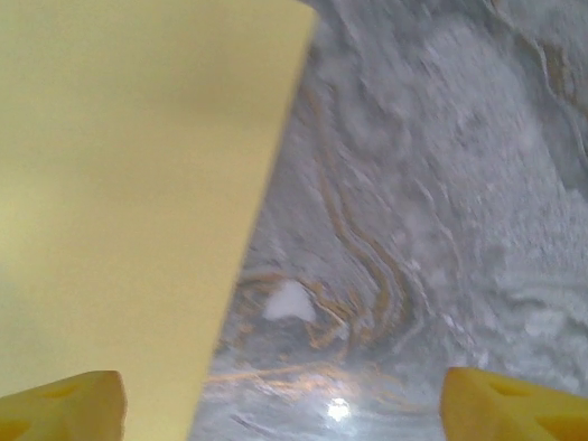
At what distance from the camera does the point at (456, 198) appear in inches?
Answer: 7.6
The point at (187, 102) vs the point at (40, 430): is the first one nearer the camera? True or false?
Answer: False.
What's the depth to the point at (128, 278) in inches?
Answer: 6.3
Between the point at (502, 17) and the point at (93, 325), what's closest to the camera?
Answer: point at (93, 325)
What distance is the point at (304, 432) from the camera at in inches?
Answer: 7.6
Straight-line distance, the point at (93, 325) to the point at (502, 17) in inches?
Answer: 8.0
